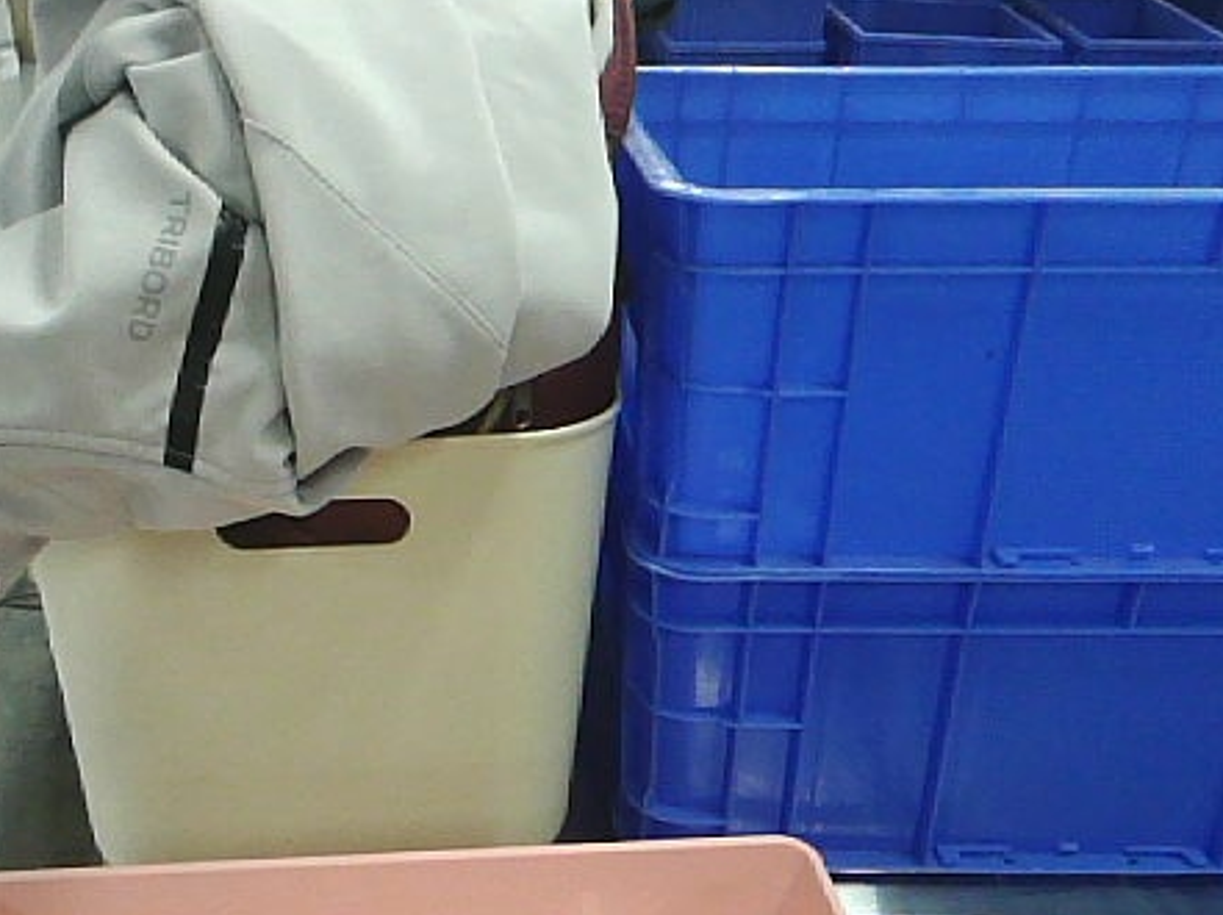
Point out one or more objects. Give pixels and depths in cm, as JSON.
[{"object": "grey jacket", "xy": [284, 195], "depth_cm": 41.1}, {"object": "cream plastic basket", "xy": [434, 686], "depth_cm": 58.6}]
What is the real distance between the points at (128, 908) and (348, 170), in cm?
27.9
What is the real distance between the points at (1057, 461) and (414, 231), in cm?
29.9
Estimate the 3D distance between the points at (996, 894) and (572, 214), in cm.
38.9
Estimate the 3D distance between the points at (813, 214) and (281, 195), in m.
0.216
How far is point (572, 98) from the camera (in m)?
0.496
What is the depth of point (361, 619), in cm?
56.9
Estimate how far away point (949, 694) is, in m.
0.610
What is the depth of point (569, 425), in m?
0.568
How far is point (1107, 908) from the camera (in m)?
0.632
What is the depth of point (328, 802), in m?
0.610
